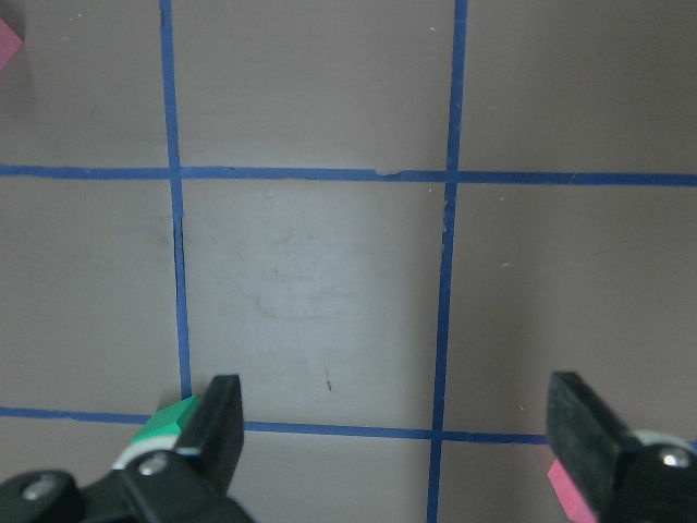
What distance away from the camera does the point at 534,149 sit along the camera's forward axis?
0.420 metres

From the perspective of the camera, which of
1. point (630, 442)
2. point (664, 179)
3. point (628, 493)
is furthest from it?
point (664, 179)

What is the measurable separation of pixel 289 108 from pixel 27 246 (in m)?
0.275

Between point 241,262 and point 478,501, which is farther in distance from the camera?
point 478,501

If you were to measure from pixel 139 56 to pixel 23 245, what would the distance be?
20.5cm

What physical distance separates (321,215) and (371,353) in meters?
0.134

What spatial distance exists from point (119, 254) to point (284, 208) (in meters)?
0.159

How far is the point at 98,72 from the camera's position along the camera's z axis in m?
0.432

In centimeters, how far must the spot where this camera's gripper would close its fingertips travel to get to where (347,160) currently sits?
30.1

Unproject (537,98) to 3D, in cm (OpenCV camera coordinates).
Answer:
(14.6, -13.1, 41.2)

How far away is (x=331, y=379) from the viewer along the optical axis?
0.473 m

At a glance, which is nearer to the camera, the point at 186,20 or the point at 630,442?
the point at 630,442

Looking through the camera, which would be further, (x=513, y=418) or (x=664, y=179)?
(x=513, y=418)

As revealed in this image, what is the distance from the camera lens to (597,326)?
446 millimetres

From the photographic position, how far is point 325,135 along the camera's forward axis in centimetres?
43.0

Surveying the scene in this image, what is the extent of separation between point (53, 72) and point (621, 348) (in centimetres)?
54.7

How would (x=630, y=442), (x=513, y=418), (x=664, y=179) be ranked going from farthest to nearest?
(x=513, y=418) → (x=664, y=179) → (x=630, y=442)

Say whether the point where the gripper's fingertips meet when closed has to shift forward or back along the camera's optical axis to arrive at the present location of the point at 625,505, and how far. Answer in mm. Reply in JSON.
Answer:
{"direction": "back", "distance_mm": 80}

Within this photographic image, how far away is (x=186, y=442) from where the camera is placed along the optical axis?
10.9 centimetres

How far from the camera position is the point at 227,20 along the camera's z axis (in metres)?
0.417

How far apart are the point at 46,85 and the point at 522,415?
0.513m

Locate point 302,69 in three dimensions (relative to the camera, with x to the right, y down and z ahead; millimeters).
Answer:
(-45, -158, 420)

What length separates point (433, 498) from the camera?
49.0 centimetres

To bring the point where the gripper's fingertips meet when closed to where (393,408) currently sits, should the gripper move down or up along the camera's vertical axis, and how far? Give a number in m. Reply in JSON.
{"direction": "down", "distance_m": 0.099}

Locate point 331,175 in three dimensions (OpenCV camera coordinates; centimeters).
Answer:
(-2.2, -7.2, 43.5)

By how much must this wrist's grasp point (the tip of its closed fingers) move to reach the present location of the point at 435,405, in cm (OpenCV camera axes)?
(6.0, 9.6, 31.2)

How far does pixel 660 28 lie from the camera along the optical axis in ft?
1.296
